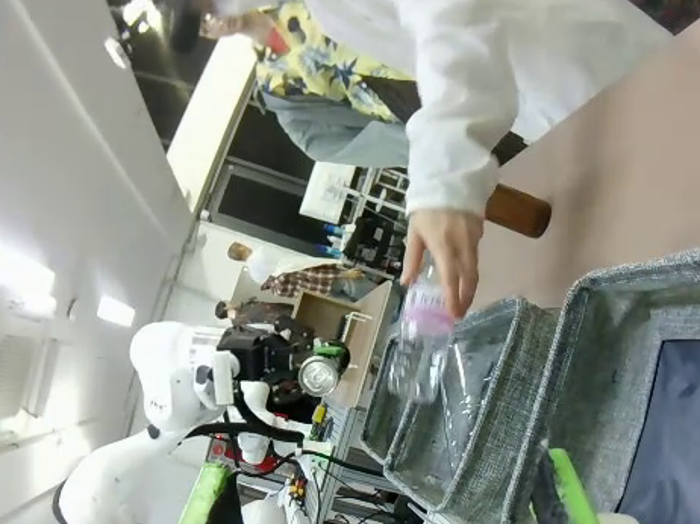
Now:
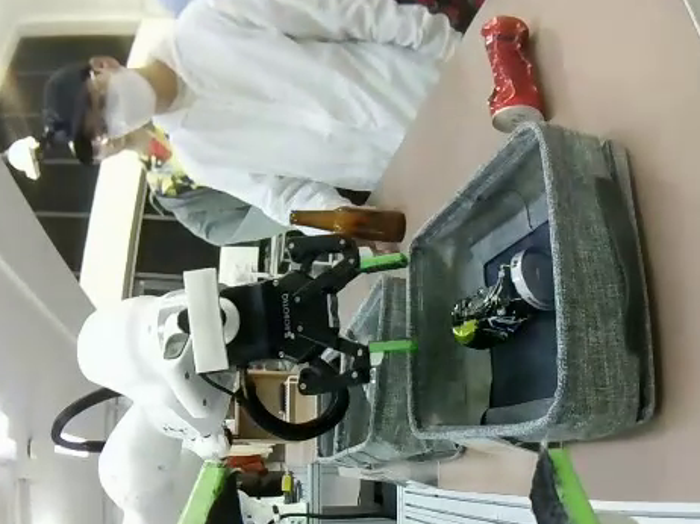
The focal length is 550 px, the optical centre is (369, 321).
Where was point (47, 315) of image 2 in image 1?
[123, 180]
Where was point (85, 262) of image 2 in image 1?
[178, 134]
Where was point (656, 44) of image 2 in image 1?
out of view
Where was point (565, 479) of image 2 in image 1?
on the gripper
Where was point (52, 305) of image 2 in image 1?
[131, 170]
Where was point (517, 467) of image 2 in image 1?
out of view
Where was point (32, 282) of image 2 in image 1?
[115, 144]
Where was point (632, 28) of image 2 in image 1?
out of view
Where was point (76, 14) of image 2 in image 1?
out of view
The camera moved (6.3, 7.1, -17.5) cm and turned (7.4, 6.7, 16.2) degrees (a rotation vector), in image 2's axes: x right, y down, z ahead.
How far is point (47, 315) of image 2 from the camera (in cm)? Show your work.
In image 1: (123, 180)
Lens distortion: too large to triangulate
Estimated depth ≈ 353.7 cm
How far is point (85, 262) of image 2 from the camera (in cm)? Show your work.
In image 1: (178, 134)
Lens distortion: too large to triangulate
Estimated depth ≈ 483.4 cm
